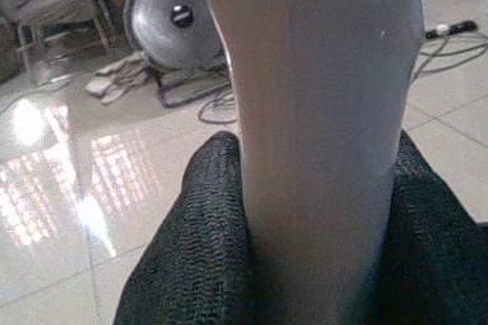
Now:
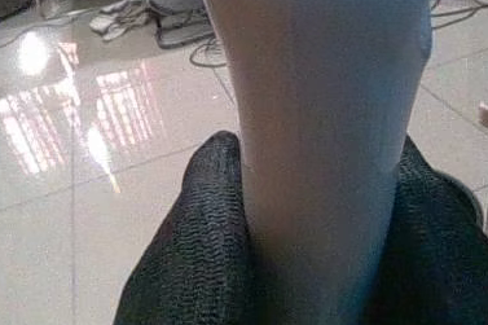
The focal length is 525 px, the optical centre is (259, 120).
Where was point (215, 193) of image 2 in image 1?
on the gripper
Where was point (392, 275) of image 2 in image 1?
on the gripper
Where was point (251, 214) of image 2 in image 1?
on the gripper
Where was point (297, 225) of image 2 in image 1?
on the gripper
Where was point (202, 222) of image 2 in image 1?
on the gripper
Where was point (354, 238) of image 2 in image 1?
on the gripper
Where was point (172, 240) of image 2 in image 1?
on the gripper
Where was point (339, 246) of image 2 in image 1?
on the gripper
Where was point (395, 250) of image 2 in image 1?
on the gripper
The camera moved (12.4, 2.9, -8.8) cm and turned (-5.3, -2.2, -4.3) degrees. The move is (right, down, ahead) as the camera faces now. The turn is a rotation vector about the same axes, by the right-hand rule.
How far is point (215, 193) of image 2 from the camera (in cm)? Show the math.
Same point in image 1: it moves with the camera, so can't triangulate
Depth by eye: about 7.0 cm
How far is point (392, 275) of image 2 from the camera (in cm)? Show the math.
Same point in image 1: it moves with the camera, so can't triangulate
Depth by eye: about 6.9 cm
